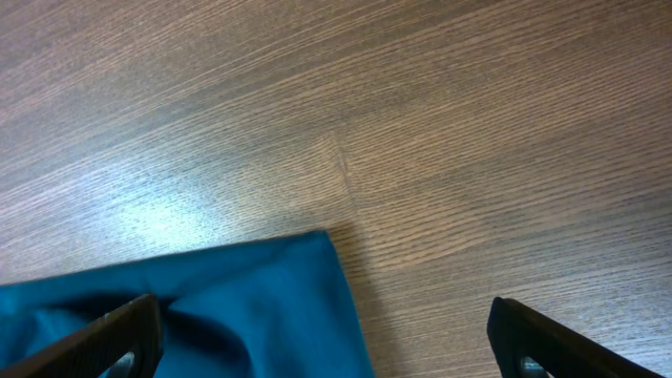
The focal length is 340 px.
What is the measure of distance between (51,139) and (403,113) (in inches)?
10.92

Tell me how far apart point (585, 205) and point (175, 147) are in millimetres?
276

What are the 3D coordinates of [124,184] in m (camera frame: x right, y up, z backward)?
(-0.161, 0.003, -0.262)

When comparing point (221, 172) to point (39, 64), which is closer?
point (221, 172)

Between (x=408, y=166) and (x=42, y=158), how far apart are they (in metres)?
0.29

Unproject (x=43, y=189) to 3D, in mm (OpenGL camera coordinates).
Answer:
(-237, -1, -276)

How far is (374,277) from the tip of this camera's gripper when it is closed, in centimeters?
14.0

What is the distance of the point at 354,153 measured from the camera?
0.23 m

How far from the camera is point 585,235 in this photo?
0.20m

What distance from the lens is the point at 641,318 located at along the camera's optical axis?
7.89 inches

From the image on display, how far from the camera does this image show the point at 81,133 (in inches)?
10.50

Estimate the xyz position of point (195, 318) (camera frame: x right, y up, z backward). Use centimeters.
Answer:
(-9.8, -9.3, -24.2)

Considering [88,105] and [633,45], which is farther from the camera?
[88,105]

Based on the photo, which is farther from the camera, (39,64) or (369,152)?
(39,64)

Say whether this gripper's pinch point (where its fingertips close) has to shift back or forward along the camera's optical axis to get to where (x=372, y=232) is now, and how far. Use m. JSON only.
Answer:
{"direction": "forward", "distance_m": 0.133}

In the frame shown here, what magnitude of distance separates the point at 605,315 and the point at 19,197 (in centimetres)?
43.8

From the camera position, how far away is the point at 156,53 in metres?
0.25

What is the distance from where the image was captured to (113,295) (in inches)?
10.36

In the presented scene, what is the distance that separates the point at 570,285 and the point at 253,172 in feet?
0.71

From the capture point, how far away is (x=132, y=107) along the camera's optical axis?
0.26 meters

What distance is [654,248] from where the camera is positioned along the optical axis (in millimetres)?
197

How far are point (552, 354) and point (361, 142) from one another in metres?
0.17

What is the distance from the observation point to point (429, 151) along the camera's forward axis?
0.717 feet

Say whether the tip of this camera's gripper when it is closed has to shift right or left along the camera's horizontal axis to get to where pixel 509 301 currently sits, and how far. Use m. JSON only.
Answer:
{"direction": "right", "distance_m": 0.046}

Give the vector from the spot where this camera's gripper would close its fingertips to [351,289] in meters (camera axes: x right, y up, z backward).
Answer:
(0.013, -0.034, -0.138)
